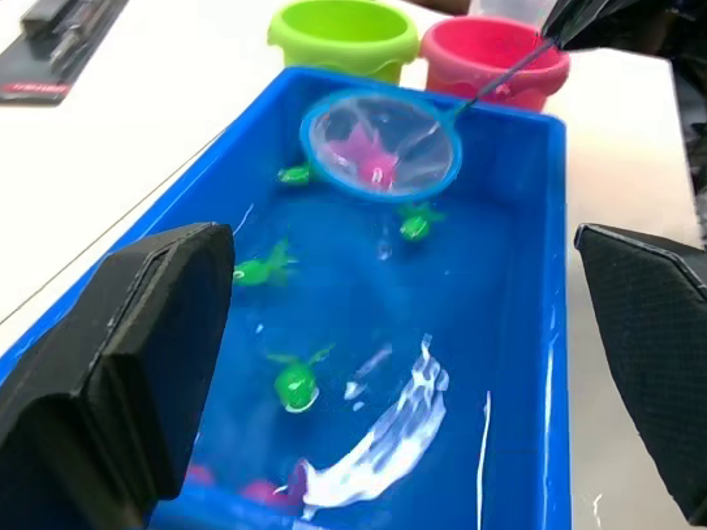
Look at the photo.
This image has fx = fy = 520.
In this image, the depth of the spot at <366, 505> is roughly 20.7 centimetres.
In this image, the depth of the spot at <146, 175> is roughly 38.4 centimetres.
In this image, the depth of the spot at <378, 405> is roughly 23.9 centimetres.
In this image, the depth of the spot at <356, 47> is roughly 35.8 centimetres.
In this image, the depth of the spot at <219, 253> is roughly 9.1 centimetres.
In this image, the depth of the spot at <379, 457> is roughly 22.1 centimetres.
